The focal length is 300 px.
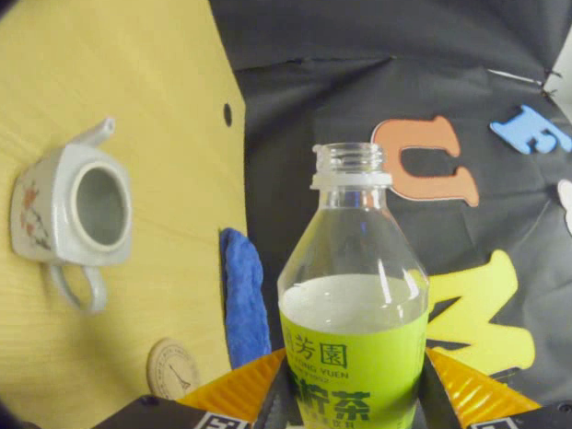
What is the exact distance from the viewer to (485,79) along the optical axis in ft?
3.169

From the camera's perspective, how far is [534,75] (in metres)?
0.993

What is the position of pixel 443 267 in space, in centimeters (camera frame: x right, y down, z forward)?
(33.8, 13.3, 57.2)

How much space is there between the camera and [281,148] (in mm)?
782

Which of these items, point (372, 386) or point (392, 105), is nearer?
point (372, 386)

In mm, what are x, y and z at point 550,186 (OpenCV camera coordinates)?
(831, -115, 668)

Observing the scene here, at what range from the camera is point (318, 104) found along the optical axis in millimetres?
870

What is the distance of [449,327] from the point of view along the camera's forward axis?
496mm

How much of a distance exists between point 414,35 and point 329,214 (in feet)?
3.875

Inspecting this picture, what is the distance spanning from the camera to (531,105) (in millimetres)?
911

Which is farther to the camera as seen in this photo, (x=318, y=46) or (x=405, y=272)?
(x=318, y=46)

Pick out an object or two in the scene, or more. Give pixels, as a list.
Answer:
- uncapped water bottle (354, 316)

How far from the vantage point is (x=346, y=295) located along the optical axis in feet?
0.324

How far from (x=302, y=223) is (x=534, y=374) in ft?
2.230

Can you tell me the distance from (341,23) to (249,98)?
45.0cm

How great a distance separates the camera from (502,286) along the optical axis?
520mm

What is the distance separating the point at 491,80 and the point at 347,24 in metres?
0.721

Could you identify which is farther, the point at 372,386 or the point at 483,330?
the point at 483,330
